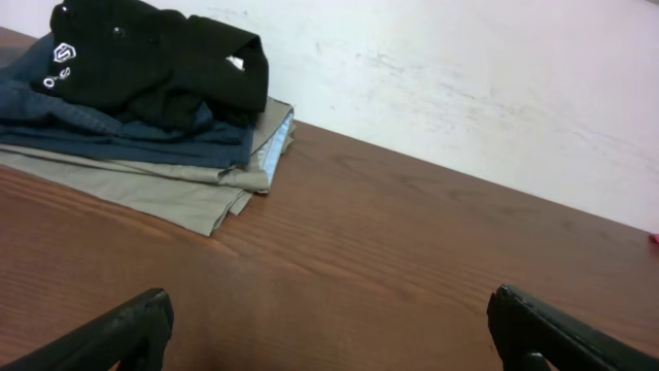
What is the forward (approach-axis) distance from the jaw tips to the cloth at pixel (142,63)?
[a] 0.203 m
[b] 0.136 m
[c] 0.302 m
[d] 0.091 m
c
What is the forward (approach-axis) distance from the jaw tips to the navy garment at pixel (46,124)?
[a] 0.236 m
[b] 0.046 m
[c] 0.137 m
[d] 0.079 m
a
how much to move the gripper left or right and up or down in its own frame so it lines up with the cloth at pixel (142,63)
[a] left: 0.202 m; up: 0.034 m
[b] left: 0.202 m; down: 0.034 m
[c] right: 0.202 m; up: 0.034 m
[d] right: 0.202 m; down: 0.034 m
a
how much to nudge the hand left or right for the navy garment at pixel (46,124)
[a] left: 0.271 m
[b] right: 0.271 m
a
